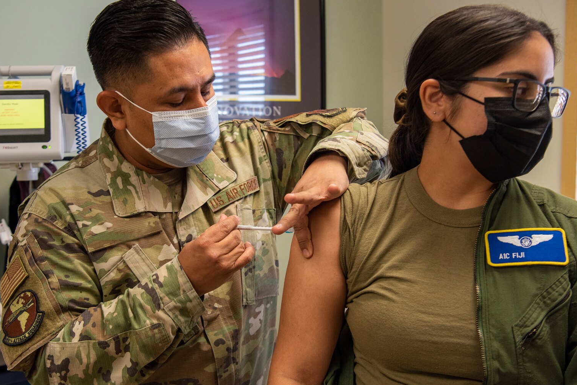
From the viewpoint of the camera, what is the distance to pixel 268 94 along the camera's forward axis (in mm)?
2849

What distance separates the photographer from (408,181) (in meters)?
1.21

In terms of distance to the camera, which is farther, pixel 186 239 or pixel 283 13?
pixel 283 13

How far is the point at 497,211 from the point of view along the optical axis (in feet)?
3.63

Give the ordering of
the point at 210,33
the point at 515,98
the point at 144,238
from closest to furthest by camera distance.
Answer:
the point at 515,98, the point at 144,238, the point at 210,33

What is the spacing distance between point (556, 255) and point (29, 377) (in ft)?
3.70

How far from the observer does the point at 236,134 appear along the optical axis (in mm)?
1519

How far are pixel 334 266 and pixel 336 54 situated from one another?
7.16ft

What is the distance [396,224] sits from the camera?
3.77ft

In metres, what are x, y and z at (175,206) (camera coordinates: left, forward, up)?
(0.29, 1.31, -0.04)

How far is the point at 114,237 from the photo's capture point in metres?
1.19

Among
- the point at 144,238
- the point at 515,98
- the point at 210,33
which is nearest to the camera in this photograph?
the point at 515,98

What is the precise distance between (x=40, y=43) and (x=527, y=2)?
7.33ft

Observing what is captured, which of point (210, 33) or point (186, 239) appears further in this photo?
point (210, 33)

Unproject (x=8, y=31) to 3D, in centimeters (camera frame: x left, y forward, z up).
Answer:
(123, 219, 71)

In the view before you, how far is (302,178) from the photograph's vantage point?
1.25 m

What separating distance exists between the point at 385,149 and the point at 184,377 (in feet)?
2.59

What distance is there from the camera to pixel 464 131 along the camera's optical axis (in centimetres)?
109

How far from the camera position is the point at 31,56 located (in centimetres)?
225

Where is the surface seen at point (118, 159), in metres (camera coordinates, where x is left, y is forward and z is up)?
(0.43, 1.27, 0.08)

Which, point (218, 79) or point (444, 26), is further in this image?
point (218, 79)

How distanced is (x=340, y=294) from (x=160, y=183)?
0.53 metres

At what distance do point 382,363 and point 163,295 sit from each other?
476 mm
